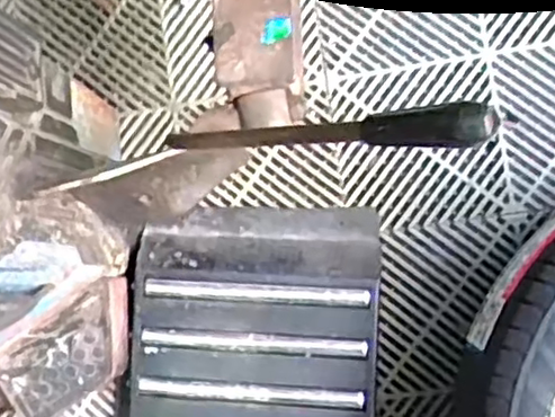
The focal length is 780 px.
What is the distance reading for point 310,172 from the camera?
96.6cm

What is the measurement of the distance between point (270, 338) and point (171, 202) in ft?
0.777

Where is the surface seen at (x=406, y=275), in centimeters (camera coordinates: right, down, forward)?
(15.5, 8.0, 93.4)

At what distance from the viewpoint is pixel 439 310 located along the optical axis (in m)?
0.925

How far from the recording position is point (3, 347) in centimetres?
90.9

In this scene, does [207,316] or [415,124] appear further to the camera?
[207,316]

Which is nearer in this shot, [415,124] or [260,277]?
[415,124]

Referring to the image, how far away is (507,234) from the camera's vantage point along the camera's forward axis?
36.10 inches

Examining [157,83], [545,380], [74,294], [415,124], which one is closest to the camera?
[415,124]

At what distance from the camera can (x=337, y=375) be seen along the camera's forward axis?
3.015ft

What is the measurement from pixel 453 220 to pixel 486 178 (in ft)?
0.206

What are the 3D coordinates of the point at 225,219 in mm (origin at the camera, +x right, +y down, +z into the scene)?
(-64, 13, 957)

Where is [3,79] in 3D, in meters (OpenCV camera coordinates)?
(-0.214, -0.101, 0.600)

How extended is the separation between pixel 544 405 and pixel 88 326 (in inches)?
19.78

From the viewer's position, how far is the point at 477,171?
0.926 metres

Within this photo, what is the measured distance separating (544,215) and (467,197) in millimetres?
88

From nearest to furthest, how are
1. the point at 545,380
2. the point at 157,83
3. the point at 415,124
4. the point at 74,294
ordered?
the point at 415,124, the point at 545,380, the point at 74,294, the point at 157,83

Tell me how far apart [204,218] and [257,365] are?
19.0 cm

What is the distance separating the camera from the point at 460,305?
91.6 cm

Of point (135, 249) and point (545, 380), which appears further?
point (135, 249)

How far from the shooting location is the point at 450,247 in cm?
92.9

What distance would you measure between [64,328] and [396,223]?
1.357ft

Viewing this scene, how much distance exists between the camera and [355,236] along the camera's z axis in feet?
3.048
